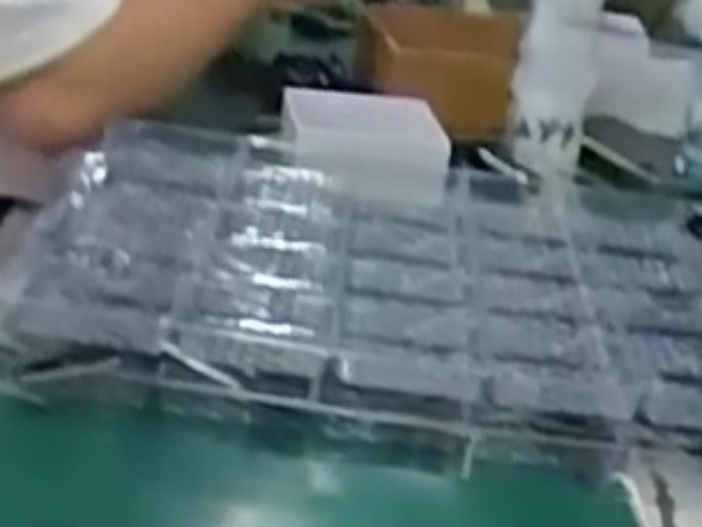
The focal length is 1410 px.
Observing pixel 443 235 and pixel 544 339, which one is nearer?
pixel 544 339

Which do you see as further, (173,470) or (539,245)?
(539,245)

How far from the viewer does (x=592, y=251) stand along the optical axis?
84.3 centimetres

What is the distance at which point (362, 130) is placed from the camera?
3.321 ft

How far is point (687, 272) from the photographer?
823 mm

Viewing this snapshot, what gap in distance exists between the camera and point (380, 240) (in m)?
0.802

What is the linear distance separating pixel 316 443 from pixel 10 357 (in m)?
0.140

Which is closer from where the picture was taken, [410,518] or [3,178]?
[410,518]

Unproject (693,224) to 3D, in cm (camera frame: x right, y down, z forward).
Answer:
(20.6, -2.4, 83.9)

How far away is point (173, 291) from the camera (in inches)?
27.70

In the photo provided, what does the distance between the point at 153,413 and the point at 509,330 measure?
189 millimetres

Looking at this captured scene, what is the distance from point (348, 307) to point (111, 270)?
0.397ft

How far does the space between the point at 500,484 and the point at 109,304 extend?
208mm

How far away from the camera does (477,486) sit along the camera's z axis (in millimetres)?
610

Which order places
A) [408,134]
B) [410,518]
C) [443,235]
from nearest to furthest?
[410,518] → [443,235] → [408,134]

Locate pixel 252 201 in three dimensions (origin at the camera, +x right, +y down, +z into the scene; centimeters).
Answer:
(-5.9, -3.7, 83.8)

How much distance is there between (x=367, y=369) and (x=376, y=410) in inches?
0.75

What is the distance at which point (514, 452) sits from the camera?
624mm

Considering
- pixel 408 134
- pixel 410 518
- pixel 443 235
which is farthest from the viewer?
pixel 408 134

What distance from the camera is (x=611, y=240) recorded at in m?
0.874

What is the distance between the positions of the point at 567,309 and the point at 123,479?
0.257 m

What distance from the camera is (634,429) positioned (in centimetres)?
62.8

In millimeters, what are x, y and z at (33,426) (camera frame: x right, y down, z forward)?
(-142, 73, 631)
